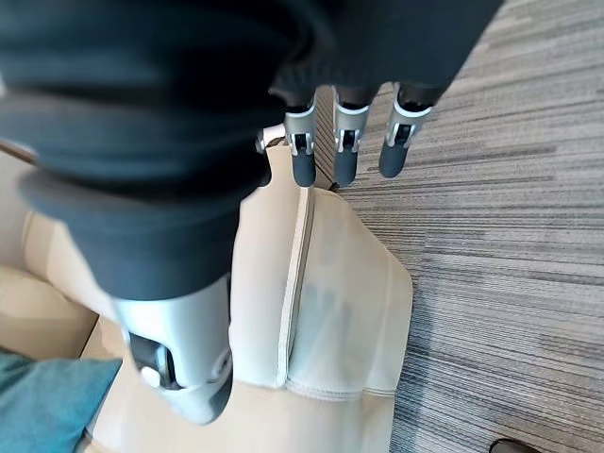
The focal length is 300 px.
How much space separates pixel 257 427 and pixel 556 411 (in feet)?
1.668

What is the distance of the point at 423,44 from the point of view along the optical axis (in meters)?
0.060

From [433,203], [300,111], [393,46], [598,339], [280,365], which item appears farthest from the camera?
[433,203]

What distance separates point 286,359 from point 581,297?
555mm

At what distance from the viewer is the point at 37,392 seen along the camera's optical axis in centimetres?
49.1

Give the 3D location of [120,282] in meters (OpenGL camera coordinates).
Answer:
(-0.034, -0.008, -0.061)

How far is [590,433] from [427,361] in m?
0.255

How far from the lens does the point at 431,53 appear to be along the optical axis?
0.063 m

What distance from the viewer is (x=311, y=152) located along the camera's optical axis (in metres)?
0.167

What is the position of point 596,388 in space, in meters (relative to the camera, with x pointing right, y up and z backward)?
(0.496, -0.237, -0.466)

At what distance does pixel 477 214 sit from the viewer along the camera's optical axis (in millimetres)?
637

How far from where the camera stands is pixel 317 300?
33.1 centimetres

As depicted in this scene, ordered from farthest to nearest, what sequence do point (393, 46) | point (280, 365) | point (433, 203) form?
point (433, 203) > point (280, 365) > point (393, 46)

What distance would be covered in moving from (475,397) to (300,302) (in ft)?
1.559

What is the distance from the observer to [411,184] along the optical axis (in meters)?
0.736

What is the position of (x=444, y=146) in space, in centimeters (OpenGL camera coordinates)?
(37.6, 22.5, -71.5)

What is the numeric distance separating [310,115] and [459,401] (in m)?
0.648

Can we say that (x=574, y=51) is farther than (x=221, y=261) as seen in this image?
Yes

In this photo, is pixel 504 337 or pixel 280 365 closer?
pixel 280 365

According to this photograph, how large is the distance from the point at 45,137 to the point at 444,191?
76.1 centimetres

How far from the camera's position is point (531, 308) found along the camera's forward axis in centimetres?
54.9

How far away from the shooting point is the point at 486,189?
2.102 feet

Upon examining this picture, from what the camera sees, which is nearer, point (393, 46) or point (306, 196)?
point (393, 46)
